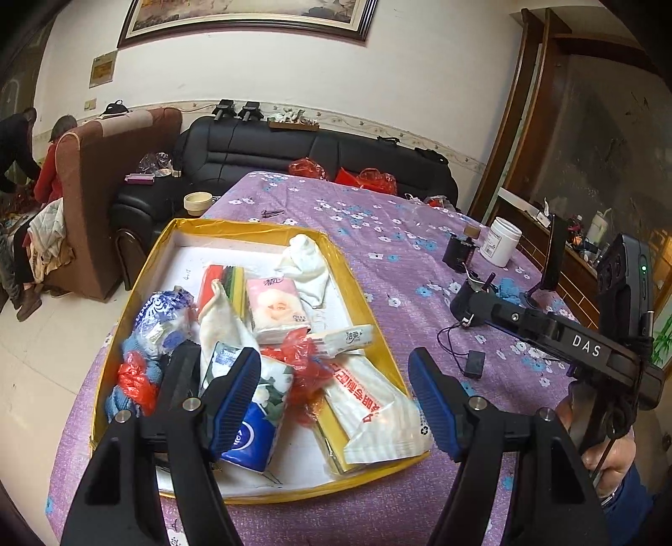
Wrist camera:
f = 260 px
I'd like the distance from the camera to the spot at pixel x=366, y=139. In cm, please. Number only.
149.7

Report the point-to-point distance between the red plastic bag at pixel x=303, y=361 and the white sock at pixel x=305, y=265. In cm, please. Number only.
17.2

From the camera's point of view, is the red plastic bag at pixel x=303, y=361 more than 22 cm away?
No.

